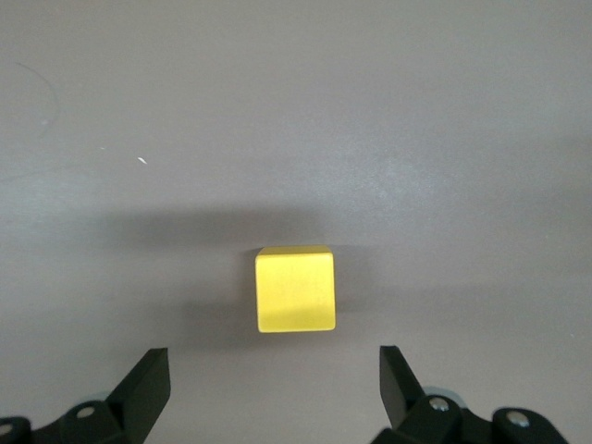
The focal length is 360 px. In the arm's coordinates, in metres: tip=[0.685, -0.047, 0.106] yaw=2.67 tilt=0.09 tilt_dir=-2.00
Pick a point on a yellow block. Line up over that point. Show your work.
Yellow block: at (296, 289)
Going straight down, the gripper lands at: (280, 315)
Gap right in the image ≈ 0.011 m
Gap up in the image ≈ 0.017 m
Image right, in the arm's axes = (cos(yaw), sin(yaw)) = (cos(2.67), sin(2.67)) = (-0.891, 0.454)
Image up, in the arm's axes = (-sin(yaw), cos(yaw)) = (-0.454, -0.891)
Move = gap right × image right + gap up × image up = 0.011 × (-0.891, 0.454) + 0.017 × (-0.454, -0.891) = (-0.018, -0.010) m
Target = tip + move = (0.685, -0.047) + (-0.018, -0.010) = (0.667, -0.057) m
Length of the move = √((-0.018)² + (-0.010)²) = 0.021 m
Lined up before moving (within 0.02 m)? 0.021 ≥ 0.02, so no
